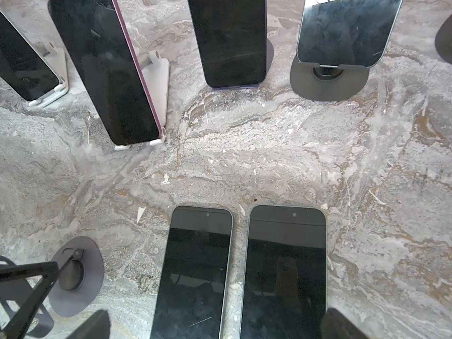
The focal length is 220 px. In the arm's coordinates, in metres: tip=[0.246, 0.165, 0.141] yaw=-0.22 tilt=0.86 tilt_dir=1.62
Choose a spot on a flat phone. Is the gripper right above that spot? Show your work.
Flat phone: at (192, 292)
Where the gripper would land: (253, 299)
Gap right in the picture ~ -0.060 m
Gap up in the picture ~ 0.005 m
Picture right, in the arm's axes = (cos(yaw), sin(yaw)) = (cos(-0.22), sin(-0.22)) = (0.976, -0.218)
Picture up, in the arm's axes = (-sin(yaw), cos(yaw)) = (0.218, 0.976)
Move = gap right * picture right + gap up * picture up = -0.060 * (0.976, -0.218) + 0.005 * (0.218, 0.976) = (-0.057, 0.018) m
Goal = tip + move = (0.246, 0.165) + (-0.057, 0.018) = (0.189, 0.183) m
Length of the move = sqrt((-0.057)**2 + 0.018**2) = 0.060 m
Lined up (within 0.02 m)? 0.060 >= 0.02, so no
